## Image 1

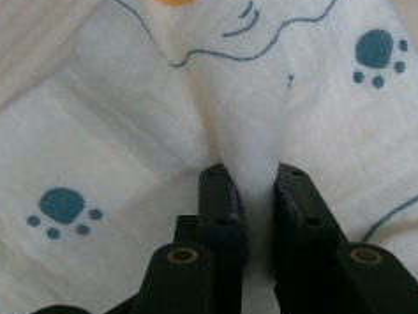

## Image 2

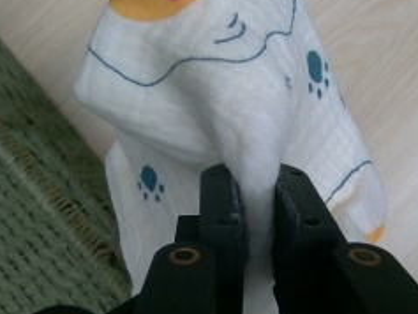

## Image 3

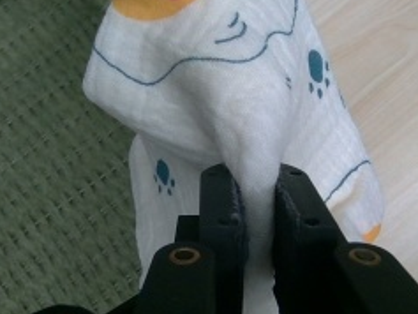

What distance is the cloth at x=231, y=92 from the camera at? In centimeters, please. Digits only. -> 9.9
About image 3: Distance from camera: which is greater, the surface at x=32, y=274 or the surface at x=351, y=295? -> surface at x=32, y=274
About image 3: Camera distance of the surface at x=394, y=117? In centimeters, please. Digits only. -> 29.5
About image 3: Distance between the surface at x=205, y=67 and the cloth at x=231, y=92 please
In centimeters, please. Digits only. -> 1.2
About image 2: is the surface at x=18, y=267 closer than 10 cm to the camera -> nope
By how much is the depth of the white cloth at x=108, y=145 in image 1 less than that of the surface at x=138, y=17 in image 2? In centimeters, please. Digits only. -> 3.1
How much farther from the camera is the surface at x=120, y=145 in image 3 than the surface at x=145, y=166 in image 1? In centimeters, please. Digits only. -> 21.1
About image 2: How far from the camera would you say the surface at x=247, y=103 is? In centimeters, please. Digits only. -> 9.6
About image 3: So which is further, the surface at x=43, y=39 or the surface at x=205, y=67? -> surface at x=43, y=39
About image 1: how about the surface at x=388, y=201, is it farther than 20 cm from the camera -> nope
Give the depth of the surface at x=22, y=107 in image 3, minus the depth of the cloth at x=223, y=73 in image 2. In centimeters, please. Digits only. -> 20.0
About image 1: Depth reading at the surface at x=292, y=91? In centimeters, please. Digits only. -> 8.5
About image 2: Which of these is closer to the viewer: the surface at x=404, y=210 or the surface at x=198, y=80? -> surface at x=198, y=80
